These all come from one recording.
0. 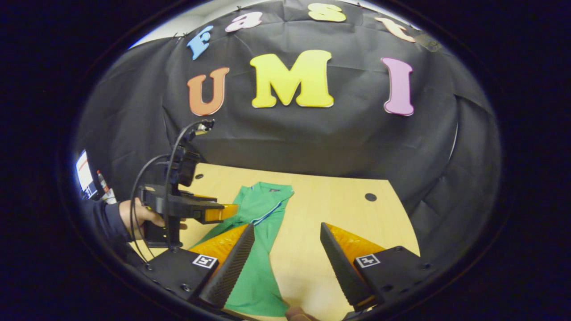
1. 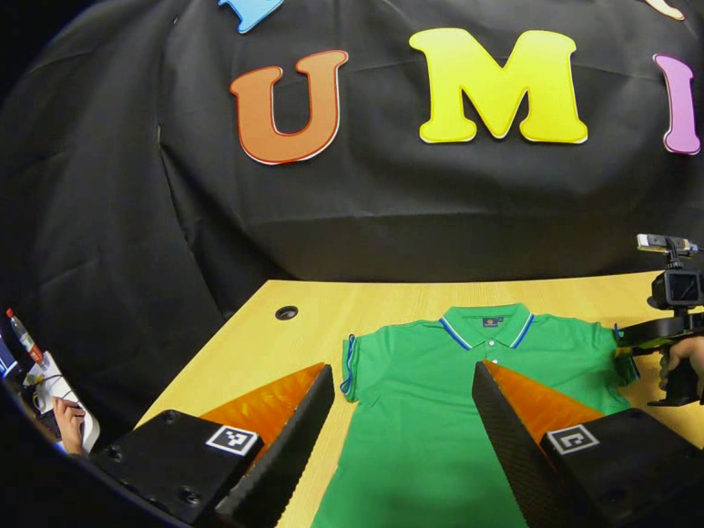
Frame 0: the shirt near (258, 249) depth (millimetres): 303
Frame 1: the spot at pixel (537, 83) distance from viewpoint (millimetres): 379
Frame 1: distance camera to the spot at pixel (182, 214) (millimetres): 736
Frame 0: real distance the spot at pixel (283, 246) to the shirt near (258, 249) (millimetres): 65
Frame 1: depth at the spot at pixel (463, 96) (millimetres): 458
